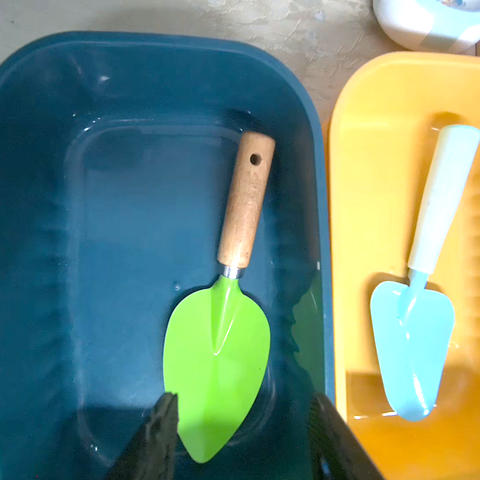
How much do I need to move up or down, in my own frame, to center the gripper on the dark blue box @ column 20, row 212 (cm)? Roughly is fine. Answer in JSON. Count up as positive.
{"up_cm": 3}
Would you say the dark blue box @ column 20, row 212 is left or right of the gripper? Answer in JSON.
{"value": "left"}
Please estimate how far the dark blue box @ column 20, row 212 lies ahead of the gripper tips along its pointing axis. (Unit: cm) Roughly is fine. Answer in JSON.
{"value_cm": 8}
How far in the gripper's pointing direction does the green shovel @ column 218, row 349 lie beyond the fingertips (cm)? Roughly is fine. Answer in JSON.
{"value_cm": 8}
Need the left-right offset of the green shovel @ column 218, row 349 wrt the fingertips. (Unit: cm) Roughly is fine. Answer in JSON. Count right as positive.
{"right_cm": -2}
